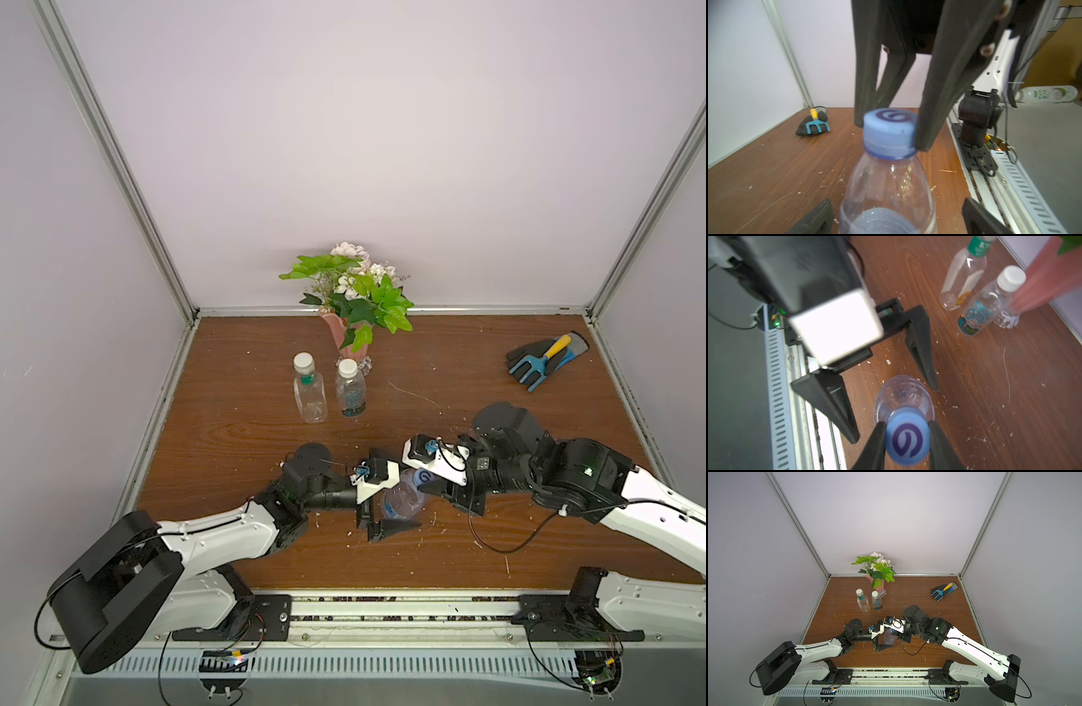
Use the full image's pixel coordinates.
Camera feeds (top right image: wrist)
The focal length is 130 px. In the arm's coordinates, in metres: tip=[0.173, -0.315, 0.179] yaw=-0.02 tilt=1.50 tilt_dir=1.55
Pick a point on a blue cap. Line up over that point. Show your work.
Blue cap: at (890, 129)
Where the gripper would land: (895, 202)
Offset right in the image ≈ 0.002 m
Offset up in the image ≈ -0.001 m
Image right, in the arm's axes = (cos(yaw), sin(yaw)) = (cos(-0.02), sin(-0.02)) = (1.000, -0.020)
Image up, in the arm's axes = (-sin(yaw), cos(yaw)) = (0.020, 1.000)
Move = offset right × image right + offset up × image up = 0.002 × (1.000, -0.020) + (-0.001) × (0.020, 1.000) = (0.002, -0.001) m
Goal = tip + move = (0.173, -0.315) + (0.002, -0.001) = (0.175, -0.316) m
Length of the move = √(0.002² + (-0.001)²) = 0.002 m
Lined up before the move (within 0.02 m)? 0.002 < 0.02, so yes
